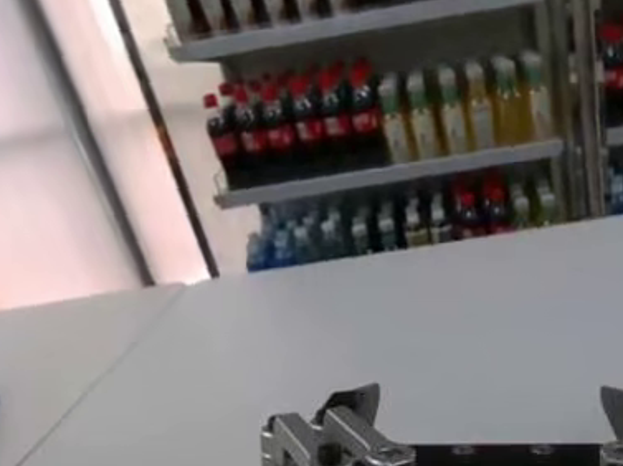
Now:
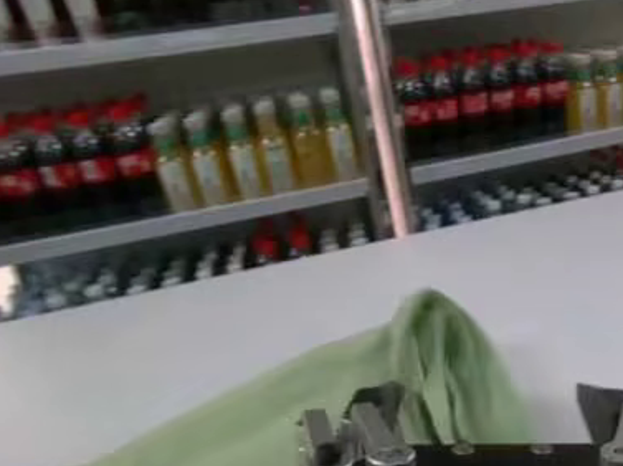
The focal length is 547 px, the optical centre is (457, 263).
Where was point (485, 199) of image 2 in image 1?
out of view
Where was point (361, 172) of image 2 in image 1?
[556, 133]
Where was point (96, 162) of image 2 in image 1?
[337, 119]
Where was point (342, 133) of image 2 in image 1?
[542, 95]
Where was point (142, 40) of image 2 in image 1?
[382, 13]
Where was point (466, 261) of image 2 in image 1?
out of view
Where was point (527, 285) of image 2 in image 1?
out of view
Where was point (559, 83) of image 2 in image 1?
out of view
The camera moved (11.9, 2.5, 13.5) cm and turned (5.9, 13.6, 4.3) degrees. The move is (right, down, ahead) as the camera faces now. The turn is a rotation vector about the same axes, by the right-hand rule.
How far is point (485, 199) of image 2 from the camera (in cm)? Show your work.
Same point in image 1: out of view, so can't triangulate
Depth by eye ≈ 141.0 cm
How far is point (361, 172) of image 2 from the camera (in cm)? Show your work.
Same point in image 1: (556, 133)
Lens distortion: small
Without the rotation = (556, 133) rotated by (-5.9, -13.6, -4.3) degrees = (417, 191)
Disparity in x = 417 − 361 = 56 px
Pixels from centre = 417 − 457 = -40 px
Depth = (focal length × move right − pixels from centre × move ahead) ÷ disparity = (547 × 11.9 − (-40) × 13.5) ÷ 56 = (6509.3 − (-540)) ÷ 56 = 7049.3 ÷ 56 = 125.9 cm
